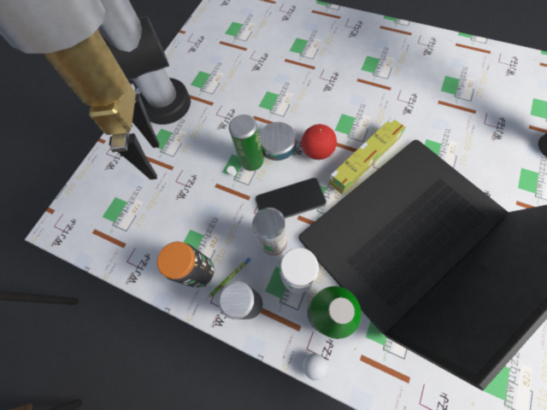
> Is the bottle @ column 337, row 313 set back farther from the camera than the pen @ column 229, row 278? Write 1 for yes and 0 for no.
0
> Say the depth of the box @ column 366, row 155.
The distance between the lens and the box @ column 366, row 155 is 59.6 cm.
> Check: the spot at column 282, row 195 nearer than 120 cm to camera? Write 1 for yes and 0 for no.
1
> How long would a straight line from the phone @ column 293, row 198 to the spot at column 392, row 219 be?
The actual distance between the phone @ column 293, row 198 and the spot at column 392, row 219 is close to 20.1 cm.
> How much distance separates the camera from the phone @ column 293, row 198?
The distance from the camera to the phone @ column 293, row 198 is 61.0 cm.
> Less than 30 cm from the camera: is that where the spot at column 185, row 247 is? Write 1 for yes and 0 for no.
0
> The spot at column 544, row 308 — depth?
The spot at column 544, row 308 appears at a camera distance of 31.9 cm.
